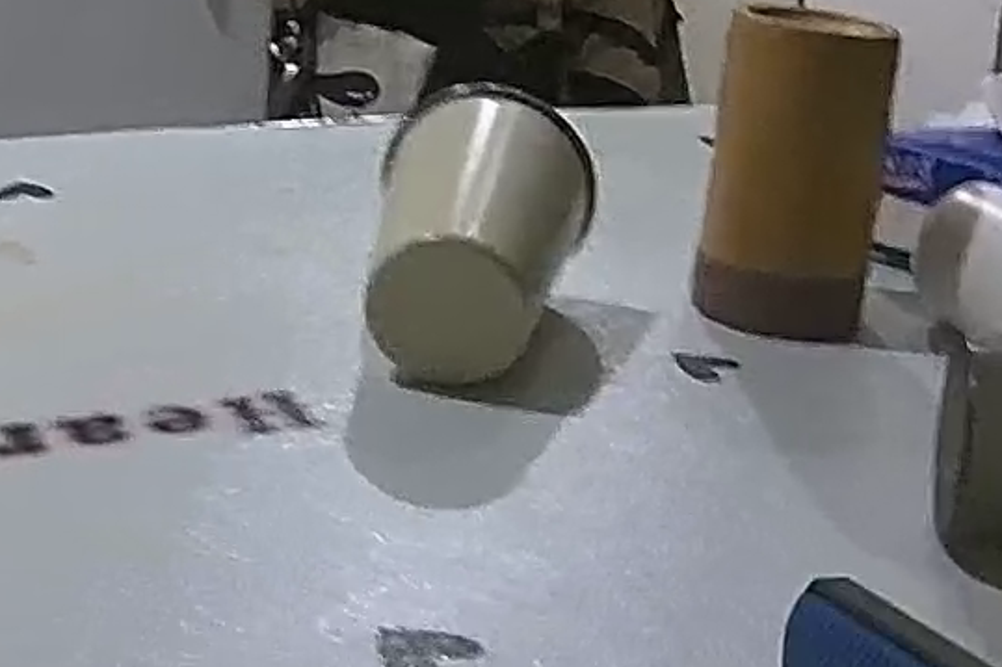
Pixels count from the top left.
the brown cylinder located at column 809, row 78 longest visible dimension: 12.2 cm.
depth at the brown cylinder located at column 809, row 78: 47.5 cm.
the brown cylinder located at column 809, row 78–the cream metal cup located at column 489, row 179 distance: 12.7 cm.
